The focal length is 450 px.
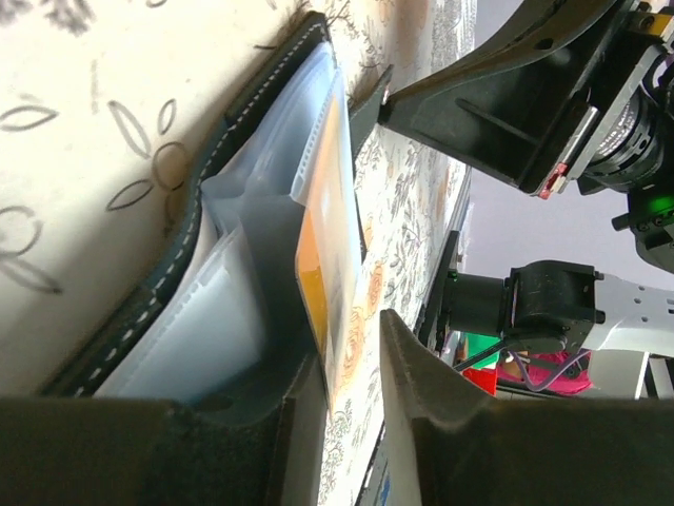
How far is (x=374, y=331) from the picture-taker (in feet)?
0.835

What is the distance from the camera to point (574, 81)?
0.688 ft

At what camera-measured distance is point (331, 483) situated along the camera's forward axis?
208 mm

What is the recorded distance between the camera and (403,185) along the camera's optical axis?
0.280 metres

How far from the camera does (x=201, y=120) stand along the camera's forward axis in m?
0.095

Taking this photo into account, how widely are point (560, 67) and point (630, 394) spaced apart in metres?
1.104

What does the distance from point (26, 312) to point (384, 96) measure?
0.179m

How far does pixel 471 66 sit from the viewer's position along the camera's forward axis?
206mm

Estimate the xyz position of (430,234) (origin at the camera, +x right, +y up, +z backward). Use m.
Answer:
(0.086, 0.017, -0.412)

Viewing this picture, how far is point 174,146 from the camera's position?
0.088m

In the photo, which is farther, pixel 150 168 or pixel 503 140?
pixel 503 140

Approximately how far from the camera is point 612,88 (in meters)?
0.211

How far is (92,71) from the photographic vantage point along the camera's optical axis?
0.229 ft

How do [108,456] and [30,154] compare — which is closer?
[108,456]

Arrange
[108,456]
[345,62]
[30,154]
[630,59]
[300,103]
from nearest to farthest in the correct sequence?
[108,456]
[30,154]
[300,103]
[345,62]
[630,59]

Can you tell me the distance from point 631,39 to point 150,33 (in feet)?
0.723

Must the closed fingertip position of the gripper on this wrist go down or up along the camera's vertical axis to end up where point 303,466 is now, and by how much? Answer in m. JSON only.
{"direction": "down", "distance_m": 0.020}

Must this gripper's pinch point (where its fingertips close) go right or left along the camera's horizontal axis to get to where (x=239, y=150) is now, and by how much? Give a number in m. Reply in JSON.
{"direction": "left", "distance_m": 0.026}

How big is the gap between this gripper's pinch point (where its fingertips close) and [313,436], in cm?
5.4

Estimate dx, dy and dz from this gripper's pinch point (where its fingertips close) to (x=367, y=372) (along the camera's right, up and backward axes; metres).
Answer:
(0.010, -0.046, -0.103)

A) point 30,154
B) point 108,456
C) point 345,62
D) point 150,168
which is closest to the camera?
point 108,456

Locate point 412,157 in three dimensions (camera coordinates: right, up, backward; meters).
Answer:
(0.050, 0.063, -0.297)

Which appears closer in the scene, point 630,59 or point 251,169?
point 251,169

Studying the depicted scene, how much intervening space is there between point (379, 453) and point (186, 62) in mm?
280

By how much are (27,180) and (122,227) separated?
0.018m

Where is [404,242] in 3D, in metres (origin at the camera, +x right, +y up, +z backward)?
(0.046, 0.007, -0.306)

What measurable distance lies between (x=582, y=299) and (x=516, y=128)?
0.852ft
